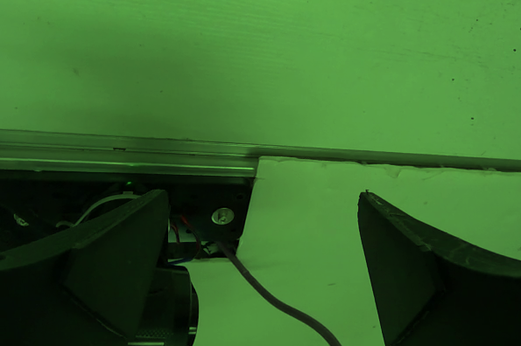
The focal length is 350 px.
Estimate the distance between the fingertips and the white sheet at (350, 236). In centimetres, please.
25
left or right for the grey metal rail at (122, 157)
left
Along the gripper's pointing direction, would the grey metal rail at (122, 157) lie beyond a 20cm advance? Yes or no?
no
